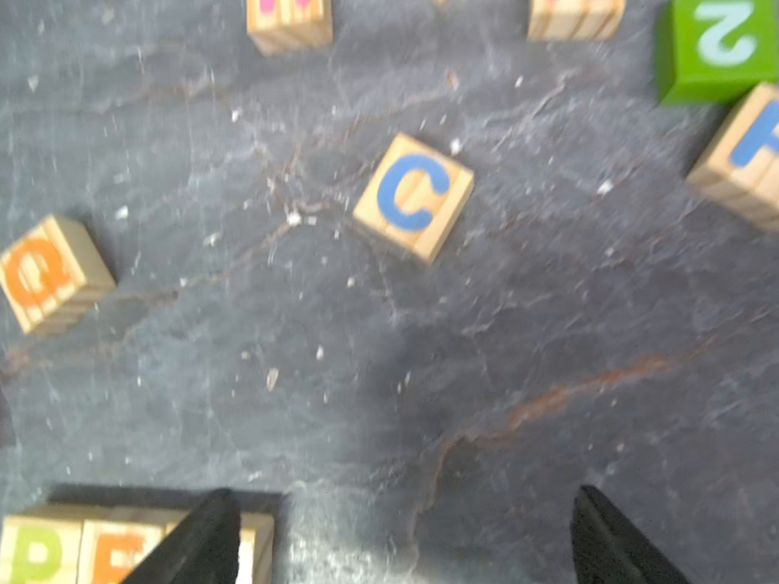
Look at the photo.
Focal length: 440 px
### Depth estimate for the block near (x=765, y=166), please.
131 mm

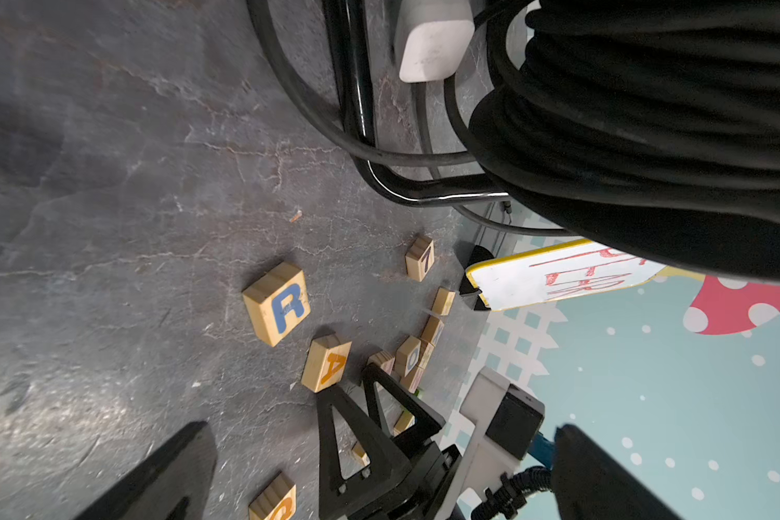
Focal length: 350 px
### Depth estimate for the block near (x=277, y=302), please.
174 mm

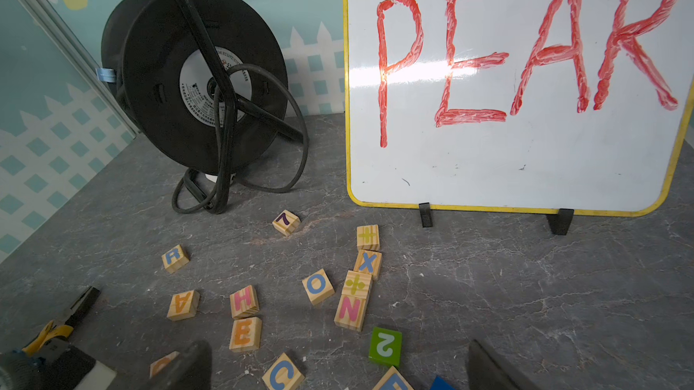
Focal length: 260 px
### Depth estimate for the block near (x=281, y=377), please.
262 mm

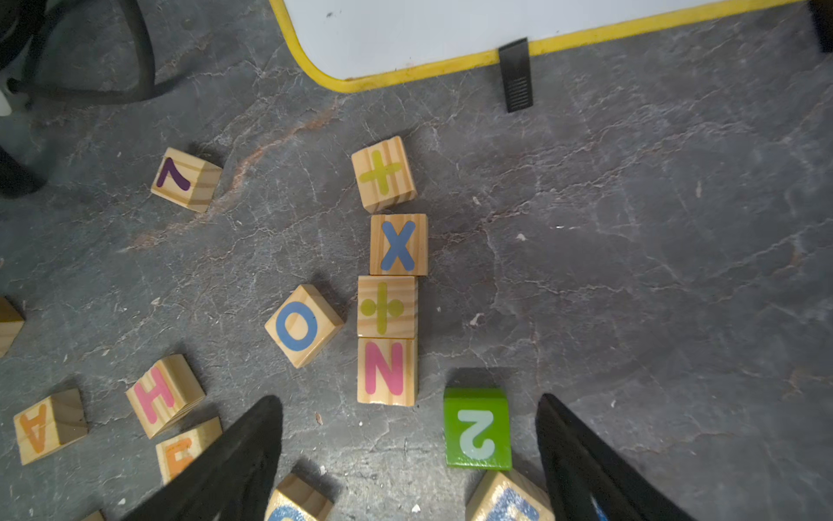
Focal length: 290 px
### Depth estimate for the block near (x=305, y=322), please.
156 mm

